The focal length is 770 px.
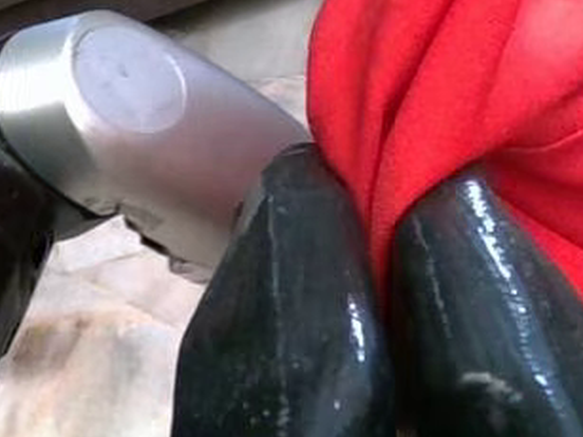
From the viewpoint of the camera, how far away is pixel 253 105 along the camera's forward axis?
0.308m

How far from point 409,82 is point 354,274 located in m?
0.024

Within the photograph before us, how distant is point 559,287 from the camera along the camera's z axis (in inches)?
2.47

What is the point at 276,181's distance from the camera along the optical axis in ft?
0.227

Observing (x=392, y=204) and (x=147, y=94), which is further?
(x=147, y=94)

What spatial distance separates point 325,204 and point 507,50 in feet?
0.094

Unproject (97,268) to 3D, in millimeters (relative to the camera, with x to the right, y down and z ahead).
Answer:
(-264, 68, 1047)

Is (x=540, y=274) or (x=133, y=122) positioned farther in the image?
(x=133, y=122)

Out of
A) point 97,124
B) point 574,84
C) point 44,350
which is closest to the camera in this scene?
point 574,84

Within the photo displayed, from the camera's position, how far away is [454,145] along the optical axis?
2.89 inches

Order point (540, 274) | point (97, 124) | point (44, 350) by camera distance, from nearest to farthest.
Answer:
point (540, 274) < point (97, 124) < point (44, 350)

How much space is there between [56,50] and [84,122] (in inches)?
1.08

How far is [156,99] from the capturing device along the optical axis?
10.66 inches

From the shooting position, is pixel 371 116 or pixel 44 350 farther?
pixel 44 350

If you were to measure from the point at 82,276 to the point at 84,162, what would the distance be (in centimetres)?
82.2

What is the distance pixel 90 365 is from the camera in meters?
0.948

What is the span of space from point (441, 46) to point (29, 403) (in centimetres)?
95.4

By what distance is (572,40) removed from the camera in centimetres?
8.6

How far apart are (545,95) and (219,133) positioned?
21.5 cm

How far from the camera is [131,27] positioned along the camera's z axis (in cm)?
27.9

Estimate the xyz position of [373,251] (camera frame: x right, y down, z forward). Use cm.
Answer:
(0.7, 0.3, 6.8)

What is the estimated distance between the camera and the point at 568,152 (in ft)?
0.300

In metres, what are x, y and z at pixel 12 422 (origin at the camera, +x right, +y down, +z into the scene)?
(-0.337, 0.246, 0.928)
